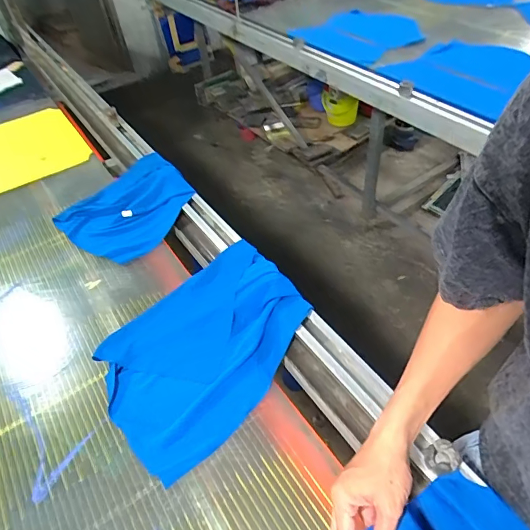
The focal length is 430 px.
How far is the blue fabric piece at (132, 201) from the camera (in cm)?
95.5
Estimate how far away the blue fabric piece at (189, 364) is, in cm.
69.7
